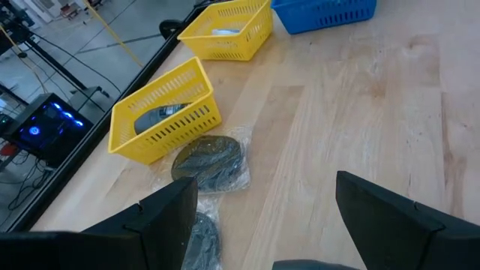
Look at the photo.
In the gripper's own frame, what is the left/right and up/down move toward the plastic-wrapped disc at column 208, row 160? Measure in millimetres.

Left 51 mm / down 71 mm.

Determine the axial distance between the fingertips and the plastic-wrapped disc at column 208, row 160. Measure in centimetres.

About 17.1 cm.

